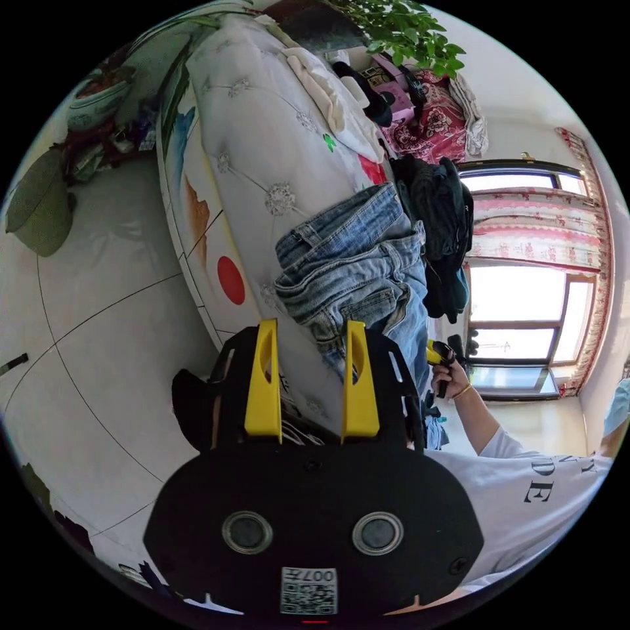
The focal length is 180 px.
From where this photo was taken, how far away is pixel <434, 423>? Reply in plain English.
From the lens, pixel <434, 423> is about 0.993 m away.

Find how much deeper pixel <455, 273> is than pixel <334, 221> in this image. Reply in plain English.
The distance from the camera to pixel <455, 273> exceeds that to pixel <334, 221> by 0.455 m.

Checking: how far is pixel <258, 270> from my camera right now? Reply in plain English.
The estimated depth of pixel <258, 270> from the camera is 0.203 m.

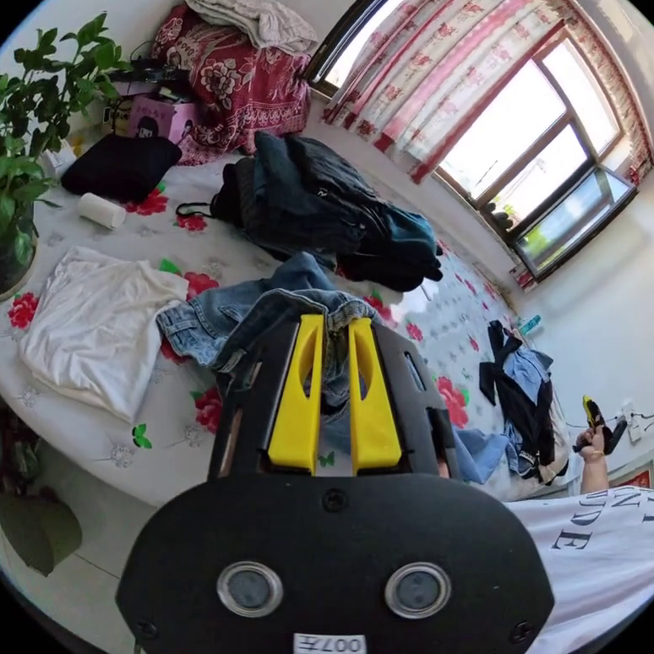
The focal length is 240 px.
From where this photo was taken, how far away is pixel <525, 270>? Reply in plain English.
From the lens, pixel <525, 270> is about 1.764 m away.

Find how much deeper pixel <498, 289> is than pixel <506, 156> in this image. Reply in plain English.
The distance from the camera to pixel <498, 289> exceeds that to pixel <506, 156> by 0.669 m.

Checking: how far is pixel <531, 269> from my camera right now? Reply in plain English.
The estimated depth of pixel <531, 269> from the camera is 1.602 m.

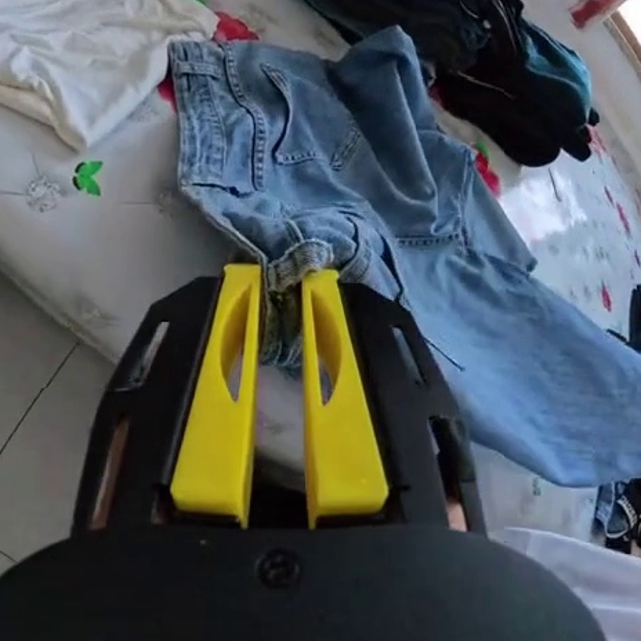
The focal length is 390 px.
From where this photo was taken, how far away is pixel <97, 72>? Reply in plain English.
From the lens, pixel <97, 72> is about 0.282 m away.

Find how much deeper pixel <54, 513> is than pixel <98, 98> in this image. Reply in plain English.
The distance from the camera to pixel <54, 513> exceeds that to pixel <98, 98> by 0.508 m.

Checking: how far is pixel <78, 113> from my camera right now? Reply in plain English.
The estimated depth of pixel <78, 113> from the camera is 0.256 m.

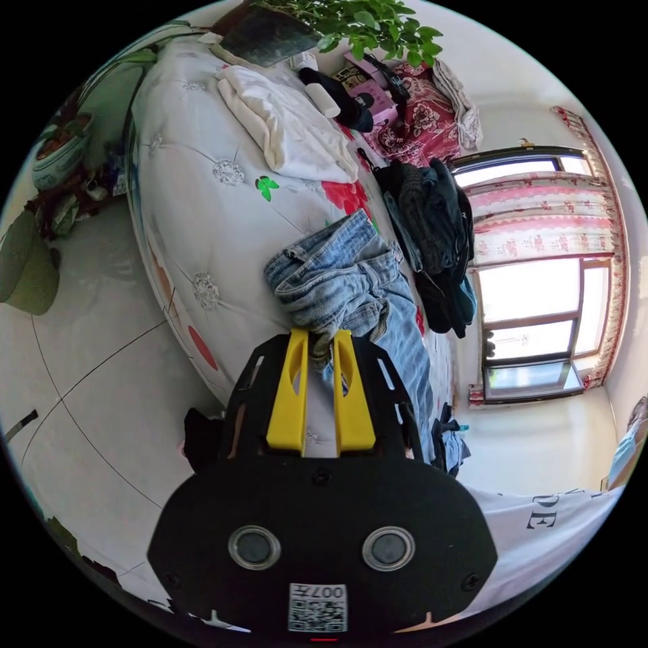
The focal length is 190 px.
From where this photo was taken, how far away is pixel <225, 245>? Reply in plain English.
From the lens, pixel <225, 245> is about 0.132 m away.

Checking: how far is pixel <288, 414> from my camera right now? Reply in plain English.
The estimated depth of pixel <288, 414> from the camera is 0.070 m.

